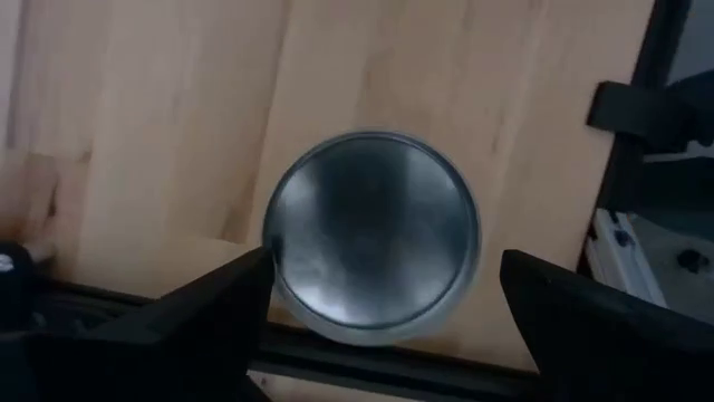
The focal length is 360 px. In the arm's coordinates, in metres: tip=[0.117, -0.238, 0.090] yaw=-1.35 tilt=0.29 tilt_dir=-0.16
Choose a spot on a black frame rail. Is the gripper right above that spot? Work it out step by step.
Black frame rail: pixel (368, 374)
Spot straight below the gripper: (391, 265)
Offset right in the picture ≈ 0.003 m
Offset up in the picture ≈ -0.086 m
Picture right, in the arm's axes = (cos(yaw), sin(yaw)) = (cos(-1.35), sin(-1.35)) = (0.219, -0.976)
Picture up, in the arm's axes = (-sin(yaw), cos(yaw)) = (0.976, 0.219)
Move = offset right × picture right + offset up × picture up = 0.003 × (0.219, -0.976) + (-0.086) × (0.976, 0.219) = (-0.083, -0.022) m
Target = tip + move = (0.117, -0.238) + (-0.083, -0.022) = (0.034, -0.260) m
Length of the move = √((-0.083)² + (-0.022)²) = 0.086 m
Lined up (within 0.02 m)? 0.086 ≥ 0.02, so no
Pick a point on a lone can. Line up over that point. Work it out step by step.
Lone can: pixel (370, 232)
Spot straight below the gripper: (391, 265)
Offset right in the picture ≈ -0.006 m
Offset up in the picture ≈ 0.010 m
Picture right, in the arm's axes = (cos(yaw), sin(yaw)) = (cos(-1.35), sin(-1.35)) = (0.219, -0.976)
Picture up, in the arm's axes = (-sin(yaw), cos(yaw)) = (0.976, 0.219)
Move = offset right × picture right + offset up × picture up = -0.006 × (0.219, -0.976) + 0.010 × (0.976, 0.219) = (0.008, 0.008) m
Target = tip + move = (0.117, -0.238) + (0.008, 0.008) = (0.125, -0.230) m
Length of the move = √(0.008² + 0.008²) = 0.011 m
Lined up before moving (within 0.02 m)? 0.011 < 0.02, so yes
